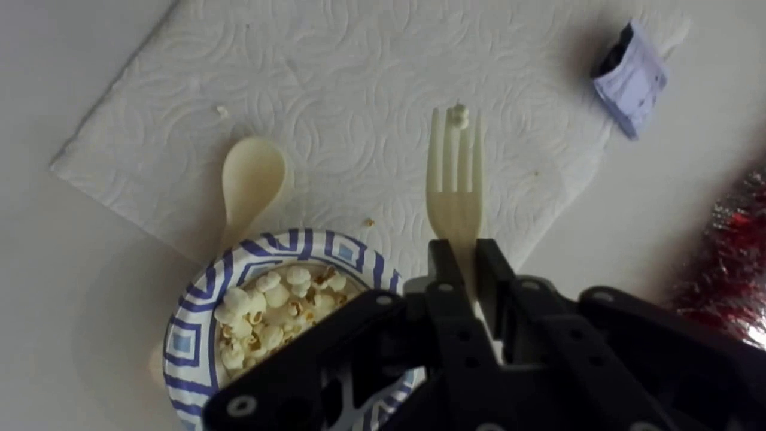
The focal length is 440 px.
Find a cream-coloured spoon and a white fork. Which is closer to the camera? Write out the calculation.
Cream-coloured spoon: pixel (254, 163), depth ≈ 26.5 cm
White fork: pixel (453, 177), depth ≈ 17.7 cm
Depths: 17.7 < 26.5
Answer: white fork
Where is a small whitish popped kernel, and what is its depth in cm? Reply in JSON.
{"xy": [270, 280], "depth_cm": 27.0}
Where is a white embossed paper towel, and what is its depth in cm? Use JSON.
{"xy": [328, 72], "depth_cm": 27.4}
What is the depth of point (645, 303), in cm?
11.9
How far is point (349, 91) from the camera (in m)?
0.28
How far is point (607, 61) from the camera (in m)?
0.31
